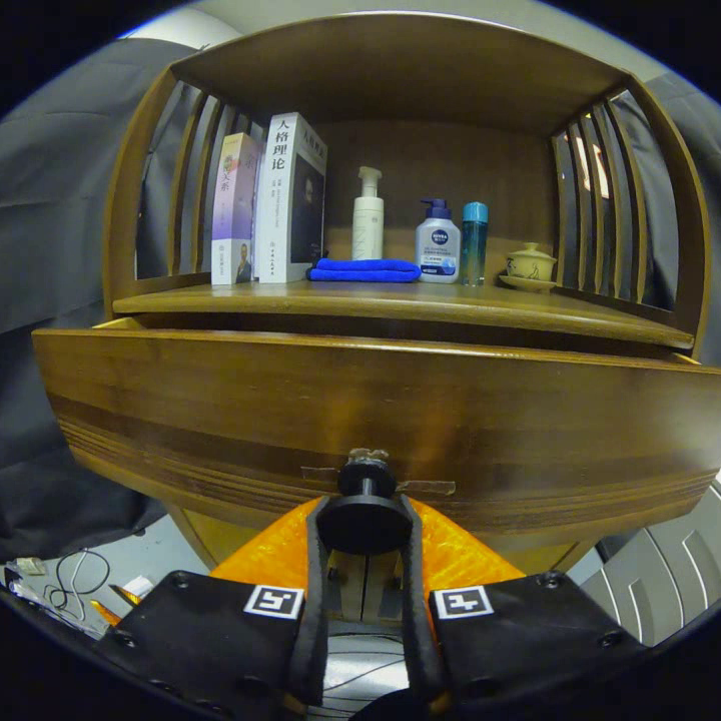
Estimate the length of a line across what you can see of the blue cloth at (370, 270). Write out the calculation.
Real size ≈ 13.3 cm
Edge pixels: (311, 269), (420, 271)
Size in the image = √((420 − 311)² + (271 − 269)²) = 109 px
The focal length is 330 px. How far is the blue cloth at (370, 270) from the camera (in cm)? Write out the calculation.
Depth = focal length × real size ÷ size in the image = 330 × 13.3 ÷ 109 = 40.3 cm
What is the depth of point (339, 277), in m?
0.376
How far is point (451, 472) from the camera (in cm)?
14.8
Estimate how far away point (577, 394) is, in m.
0.128
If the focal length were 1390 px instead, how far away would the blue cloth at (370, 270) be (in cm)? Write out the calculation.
Depth = focal length × real size ÷ size in the image = 1390 × 13.3 ÷ 109 = 169.6 cm
